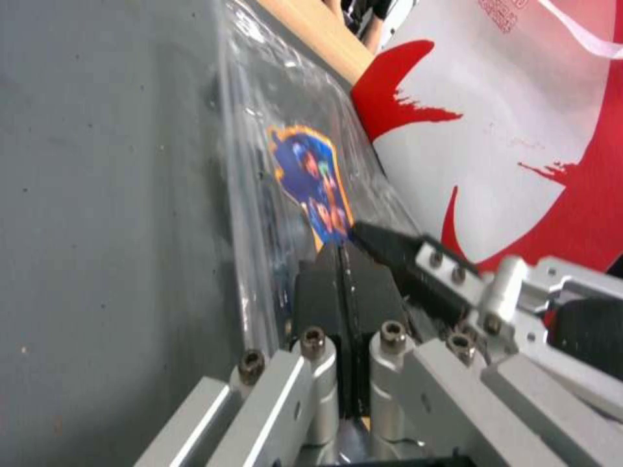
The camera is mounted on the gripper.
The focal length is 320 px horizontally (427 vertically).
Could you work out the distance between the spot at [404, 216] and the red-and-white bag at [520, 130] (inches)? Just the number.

4.3

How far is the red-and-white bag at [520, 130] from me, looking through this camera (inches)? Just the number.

9.5

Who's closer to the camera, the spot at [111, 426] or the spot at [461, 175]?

spot at [111, 426]

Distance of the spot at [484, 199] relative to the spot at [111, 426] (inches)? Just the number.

10.6

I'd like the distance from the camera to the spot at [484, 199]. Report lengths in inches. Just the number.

10.2

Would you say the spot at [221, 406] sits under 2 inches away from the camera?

No

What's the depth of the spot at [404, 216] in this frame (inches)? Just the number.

12.2

